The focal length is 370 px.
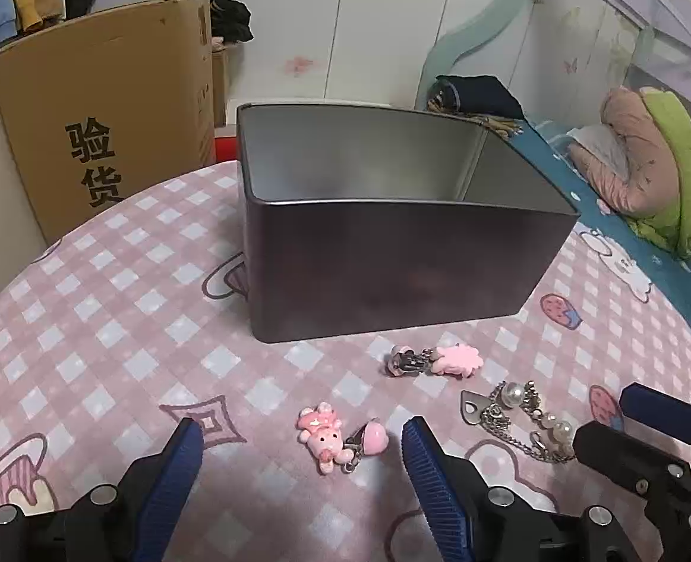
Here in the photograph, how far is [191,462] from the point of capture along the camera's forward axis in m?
0.092

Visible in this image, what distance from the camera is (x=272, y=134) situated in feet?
0.578

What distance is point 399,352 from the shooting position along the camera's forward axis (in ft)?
0.469

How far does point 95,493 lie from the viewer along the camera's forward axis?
0.059 m

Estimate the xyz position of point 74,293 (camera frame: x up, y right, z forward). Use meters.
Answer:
(-0.002, -0.136, 0.149)

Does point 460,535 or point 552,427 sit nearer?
point 460,535

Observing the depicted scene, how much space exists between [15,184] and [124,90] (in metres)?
0.368

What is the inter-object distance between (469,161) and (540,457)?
173mm

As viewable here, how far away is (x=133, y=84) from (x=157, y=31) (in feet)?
0.388

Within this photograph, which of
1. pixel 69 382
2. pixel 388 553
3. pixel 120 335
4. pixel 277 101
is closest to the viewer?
pixel 388 553

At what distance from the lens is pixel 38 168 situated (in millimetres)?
588

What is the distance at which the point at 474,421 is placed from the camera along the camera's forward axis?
0.137m

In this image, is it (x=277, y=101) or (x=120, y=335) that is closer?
(x=120, y=335)

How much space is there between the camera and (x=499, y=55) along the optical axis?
1275mm

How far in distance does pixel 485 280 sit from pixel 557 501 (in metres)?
0.102

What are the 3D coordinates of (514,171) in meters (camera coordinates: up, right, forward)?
(0.062, 0.094, 0.183)

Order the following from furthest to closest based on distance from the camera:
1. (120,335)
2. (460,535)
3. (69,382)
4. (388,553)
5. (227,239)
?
(227,239)
(120,335)
(69,382)
(388,553)
(460,535)

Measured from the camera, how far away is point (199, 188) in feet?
0.731

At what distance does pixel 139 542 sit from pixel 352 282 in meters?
0.107

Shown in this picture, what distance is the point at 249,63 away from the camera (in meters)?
1.189

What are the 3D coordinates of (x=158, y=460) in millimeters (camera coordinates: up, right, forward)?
(-46, -48, 78)

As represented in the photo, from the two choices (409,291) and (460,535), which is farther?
(409,291)

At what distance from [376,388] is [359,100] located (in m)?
1.482
